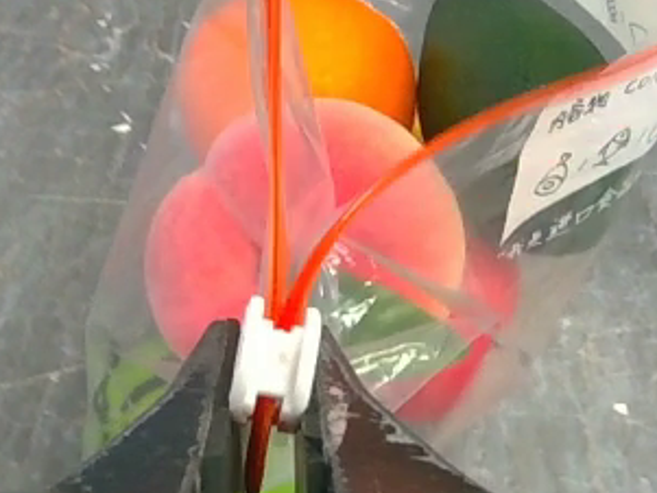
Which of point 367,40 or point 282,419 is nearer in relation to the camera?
point 282,419

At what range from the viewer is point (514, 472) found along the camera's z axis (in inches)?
12.67

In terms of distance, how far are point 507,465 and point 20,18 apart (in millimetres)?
317

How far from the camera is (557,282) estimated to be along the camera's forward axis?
364 mm

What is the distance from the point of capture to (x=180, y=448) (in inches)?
3.58

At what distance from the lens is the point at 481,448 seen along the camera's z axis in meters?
0.325

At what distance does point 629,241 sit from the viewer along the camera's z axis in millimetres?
384

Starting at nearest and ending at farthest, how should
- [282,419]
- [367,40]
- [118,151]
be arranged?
1. [282,419]
2. [367,40]
3. [118,151]

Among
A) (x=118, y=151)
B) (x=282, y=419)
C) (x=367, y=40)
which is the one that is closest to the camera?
(x=282, y=419)

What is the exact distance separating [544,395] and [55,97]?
25.8 cm

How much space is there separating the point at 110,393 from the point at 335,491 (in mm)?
257

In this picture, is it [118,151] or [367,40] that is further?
[118,151]

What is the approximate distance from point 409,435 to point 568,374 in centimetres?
26.4

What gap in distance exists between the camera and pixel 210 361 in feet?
0.401

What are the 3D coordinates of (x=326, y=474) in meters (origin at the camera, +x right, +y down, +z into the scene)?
(0.000, 0.023, 0.085)

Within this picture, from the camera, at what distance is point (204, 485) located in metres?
0.082

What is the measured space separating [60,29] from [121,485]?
38.7cm

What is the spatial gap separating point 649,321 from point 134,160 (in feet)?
0.768

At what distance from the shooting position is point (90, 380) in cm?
32.4

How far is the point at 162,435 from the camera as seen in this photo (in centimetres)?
9.5

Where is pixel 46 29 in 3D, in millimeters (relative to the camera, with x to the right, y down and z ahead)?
(-144, -111, 424)

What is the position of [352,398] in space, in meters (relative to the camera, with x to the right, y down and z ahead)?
(0.003, 0.019, 0.107)
